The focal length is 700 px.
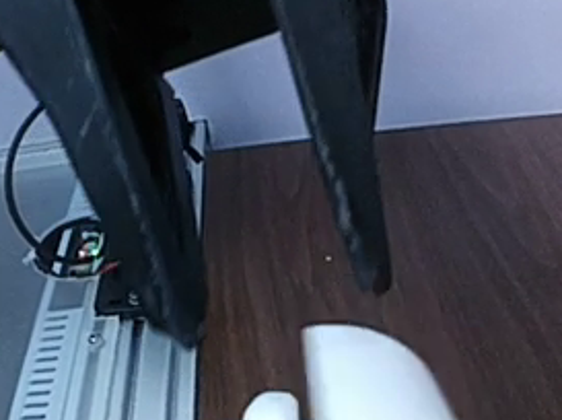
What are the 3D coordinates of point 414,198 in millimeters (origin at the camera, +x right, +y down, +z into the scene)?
(118, -10, 610)

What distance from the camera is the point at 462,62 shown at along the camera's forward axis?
2.427 feet

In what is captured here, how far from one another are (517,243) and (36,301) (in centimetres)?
39.2

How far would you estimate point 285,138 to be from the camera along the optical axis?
78.6 centimetres

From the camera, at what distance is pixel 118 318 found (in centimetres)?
51.0

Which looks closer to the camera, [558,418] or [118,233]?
[118,233]

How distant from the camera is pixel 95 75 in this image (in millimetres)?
92

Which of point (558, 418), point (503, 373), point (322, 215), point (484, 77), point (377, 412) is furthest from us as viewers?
point (484, 77)

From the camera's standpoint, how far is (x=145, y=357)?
18.74 inches

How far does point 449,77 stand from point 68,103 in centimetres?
70.3

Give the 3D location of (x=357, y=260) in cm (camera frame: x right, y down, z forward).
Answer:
(1.0, 0.6, 8.8)

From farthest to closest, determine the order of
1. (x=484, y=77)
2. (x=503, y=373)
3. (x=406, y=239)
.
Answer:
(x=484, y=77) > (x=406, y=239) > (x=503, y=373)

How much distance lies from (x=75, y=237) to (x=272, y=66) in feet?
0.933

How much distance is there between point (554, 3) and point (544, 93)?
0.109 metres

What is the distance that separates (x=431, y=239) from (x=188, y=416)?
0.248m

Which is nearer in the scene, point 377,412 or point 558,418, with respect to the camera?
point 377,412

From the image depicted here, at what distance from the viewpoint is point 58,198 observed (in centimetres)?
66.9

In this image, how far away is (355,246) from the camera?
87 mm

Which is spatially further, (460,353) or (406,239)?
(406,239)

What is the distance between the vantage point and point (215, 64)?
0.740 metres

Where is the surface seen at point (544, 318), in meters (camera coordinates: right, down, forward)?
(0.188, 0.076, 0.470)

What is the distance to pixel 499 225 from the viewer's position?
1.858ft

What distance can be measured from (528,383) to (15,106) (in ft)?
1.960
